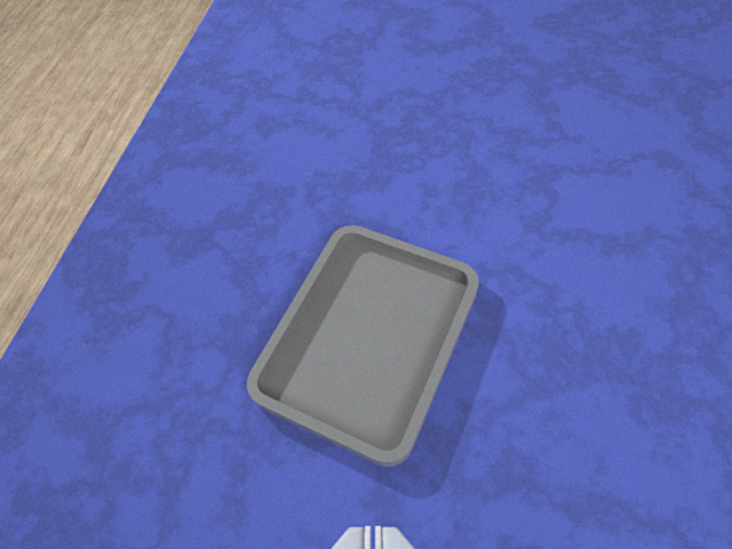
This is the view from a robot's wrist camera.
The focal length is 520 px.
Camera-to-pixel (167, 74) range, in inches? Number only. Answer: 74.0
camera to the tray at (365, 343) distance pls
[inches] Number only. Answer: 13.2
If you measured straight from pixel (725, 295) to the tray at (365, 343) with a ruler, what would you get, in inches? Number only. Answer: 9.3
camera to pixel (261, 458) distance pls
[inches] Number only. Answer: 12.1
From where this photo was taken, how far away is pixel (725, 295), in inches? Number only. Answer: 13.4
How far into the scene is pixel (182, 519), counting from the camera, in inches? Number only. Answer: 11.5
